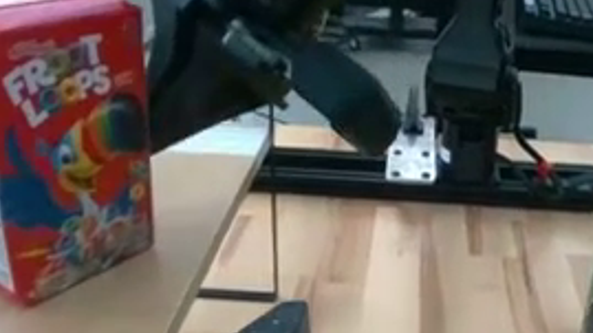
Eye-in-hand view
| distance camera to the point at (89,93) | 308 millimeters. |
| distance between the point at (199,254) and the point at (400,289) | 258 millimeters. |
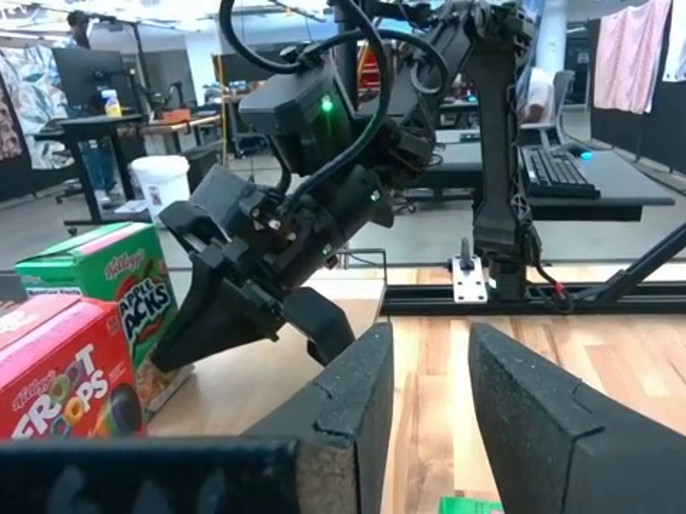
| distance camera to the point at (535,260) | 648 millimeters. |
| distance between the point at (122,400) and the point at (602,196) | 1027 millimeters. |
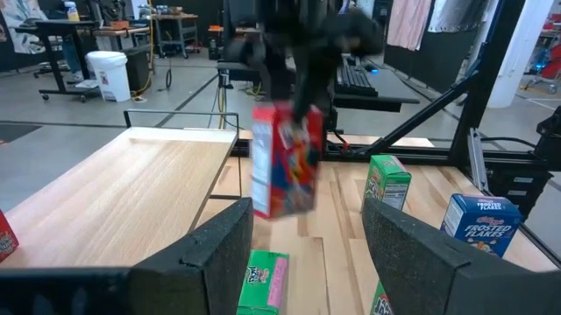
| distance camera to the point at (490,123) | 3329 millimeters. |
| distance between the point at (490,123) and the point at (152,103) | 4160 millimeters. |
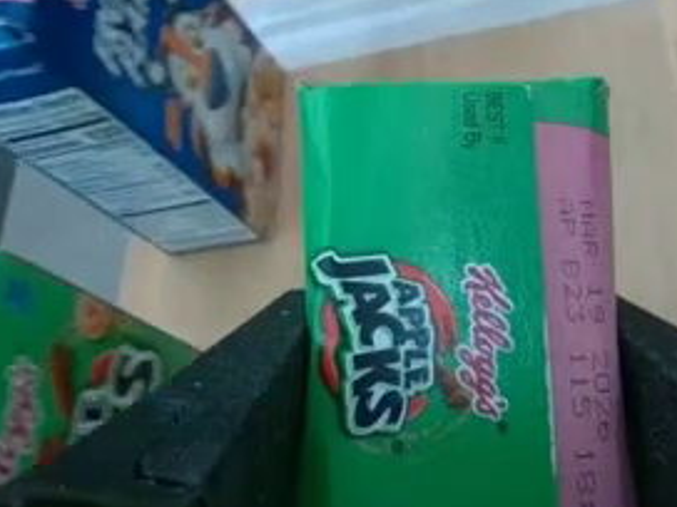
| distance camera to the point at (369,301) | 90 millimeters. |
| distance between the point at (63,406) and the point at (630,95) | 183 millimeters. |
